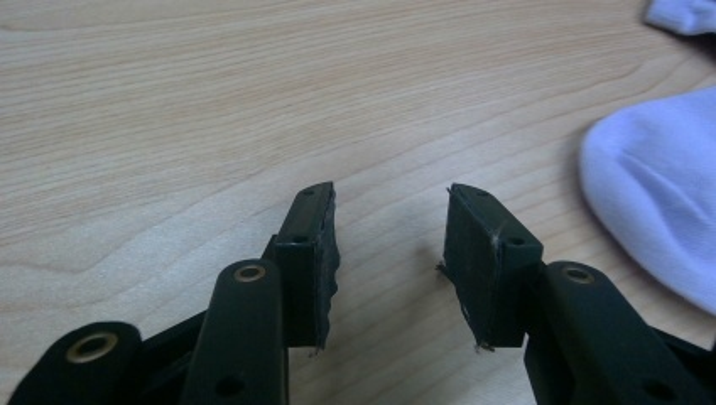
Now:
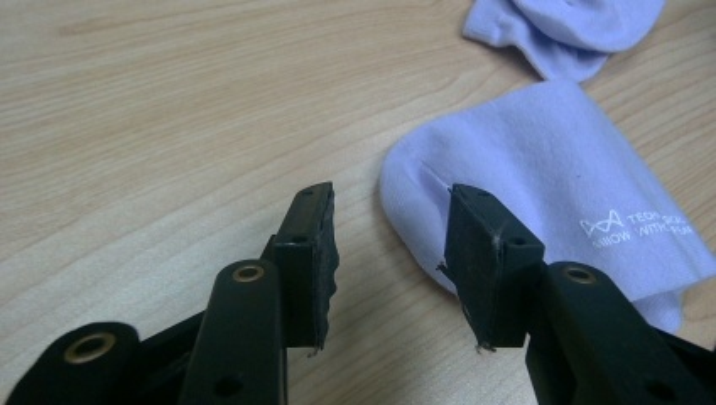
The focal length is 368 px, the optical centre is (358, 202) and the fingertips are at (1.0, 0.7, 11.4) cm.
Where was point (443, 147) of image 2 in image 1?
[651, 134]
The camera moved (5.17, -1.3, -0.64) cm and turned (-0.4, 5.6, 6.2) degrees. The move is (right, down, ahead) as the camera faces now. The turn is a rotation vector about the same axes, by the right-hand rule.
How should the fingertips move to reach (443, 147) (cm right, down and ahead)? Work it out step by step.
Match in image 1: (651, 134)
Lens distortion: small
Without the rotation = (651, 134) rotated by (0.4, -5.6, -6.2) degrees = (588, 109)
Shift in x = 588 − 443 = 145 px
Pixels from centre = 588 − 358 = 230 px
Depth = (focal length × move right − pixels from centre × move ahead) / shift = (368 × 5.17 − 230 × (-0.64)) / 145 = (1902.56 − (-147.2)) / 145 = 2049.76 / 145 = 14.1 cm
Right of the camera = (x − centre x) × depth / focal length = (443 − 358) × 14.1 / 368 = 3.3 cm
Down from the camera = (y − centre y) × depth / focal length = (147 − 202) × 14.1 / 368 = -2.1 cm
From the fingertips = (right, down, depth) − fingertips = (3.3, -2.1, 14.1) − (1.0, 0.7, 11.4) = (2.3, -2.8, 2.7) cm
Between the fingers? no
